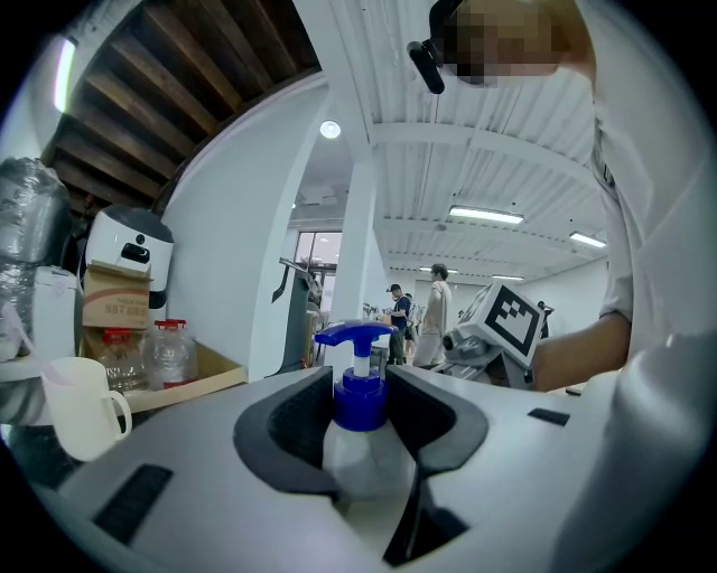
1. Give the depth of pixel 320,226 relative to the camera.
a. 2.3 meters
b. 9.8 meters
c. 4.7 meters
c
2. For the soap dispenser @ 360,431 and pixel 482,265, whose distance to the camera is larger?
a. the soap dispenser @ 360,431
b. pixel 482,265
b
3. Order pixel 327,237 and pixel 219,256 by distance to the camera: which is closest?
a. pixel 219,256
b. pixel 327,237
a
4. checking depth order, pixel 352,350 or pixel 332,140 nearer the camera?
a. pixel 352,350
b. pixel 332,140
a
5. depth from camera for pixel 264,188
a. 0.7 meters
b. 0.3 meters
a
